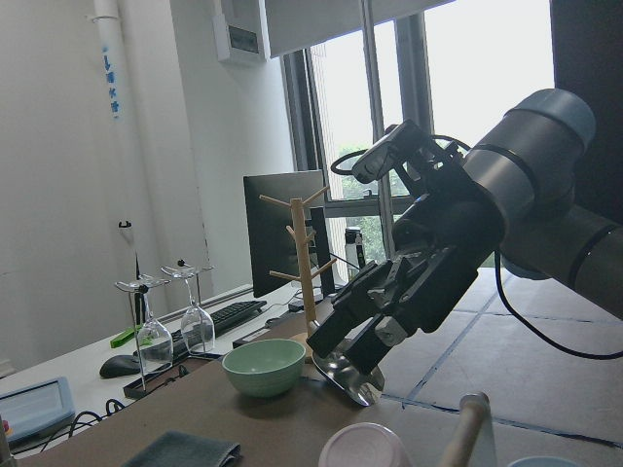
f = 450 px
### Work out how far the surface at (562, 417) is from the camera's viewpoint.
569 mm

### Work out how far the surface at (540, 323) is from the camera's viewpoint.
894 mm

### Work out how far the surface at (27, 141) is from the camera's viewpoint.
2432 mm

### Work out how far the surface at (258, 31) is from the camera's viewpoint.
2867 mm

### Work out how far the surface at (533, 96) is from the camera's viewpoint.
384 mm

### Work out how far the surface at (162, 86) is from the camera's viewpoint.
2501 mm

